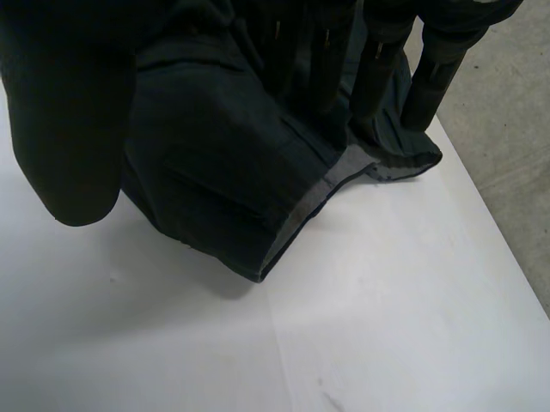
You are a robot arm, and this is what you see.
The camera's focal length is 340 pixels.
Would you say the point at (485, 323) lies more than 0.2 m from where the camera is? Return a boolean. True
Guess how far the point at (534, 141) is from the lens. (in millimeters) About 547 mm from the camera.
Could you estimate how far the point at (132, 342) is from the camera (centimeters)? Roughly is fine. 14 cm from the camera.
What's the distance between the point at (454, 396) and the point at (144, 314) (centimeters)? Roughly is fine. Looks like 23 cm.
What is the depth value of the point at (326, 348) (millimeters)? Around 190 mm.
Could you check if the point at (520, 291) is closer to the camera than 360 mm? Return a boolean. False
